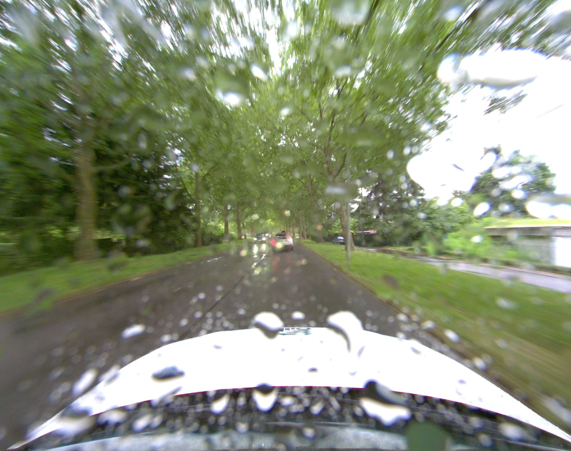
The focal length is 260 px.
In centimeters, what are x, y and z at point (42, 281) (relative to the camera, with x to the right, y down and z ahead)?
(-744, 170, 781)

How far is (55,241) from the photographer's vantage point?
52.7 feet

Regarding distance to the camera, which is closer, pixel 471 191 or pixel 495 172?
pixel 495 172

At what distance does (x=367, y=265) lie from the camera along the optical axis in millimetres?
10666

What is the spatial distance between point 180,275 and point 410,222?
26.2 metres

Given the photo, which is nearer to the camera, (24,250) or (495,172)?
(24,250)

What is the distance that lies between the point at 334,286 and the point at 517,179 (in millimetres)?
41309

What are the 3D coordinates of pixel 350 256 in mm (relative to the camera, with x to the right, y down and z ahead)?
(3579, 1726, 14080)

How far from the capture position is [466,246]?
1803cm

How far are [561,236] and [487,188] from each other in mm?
26310

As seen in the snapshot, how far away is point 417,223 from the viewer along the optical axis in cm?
2794

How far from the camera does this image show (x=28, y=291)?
6.49m

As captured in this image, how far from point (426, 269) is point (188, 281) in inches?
332

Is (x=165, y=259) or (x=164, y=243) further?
(x=164, y=243)

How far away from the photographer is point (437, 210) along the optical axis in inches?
1133

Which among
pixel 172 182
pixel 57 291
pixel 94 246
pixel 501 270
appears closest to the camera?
pixel 57 291

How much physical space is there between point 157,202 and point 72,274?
1673cm

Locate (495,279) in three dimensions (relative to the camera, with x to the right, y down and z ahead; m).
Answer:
(6.61, 1.68, 8.01)

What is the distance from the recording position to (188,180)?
3127 centimetres

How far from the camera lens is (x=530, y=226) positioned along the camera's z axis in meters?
17.2

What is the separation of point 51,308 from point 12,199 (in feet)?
52.9

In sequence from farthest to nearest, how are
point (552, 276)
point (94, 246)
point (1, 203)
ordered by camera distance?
point (1, 203) > point (94, 246) > point (552, 276)

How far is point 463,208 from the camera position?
30377mm
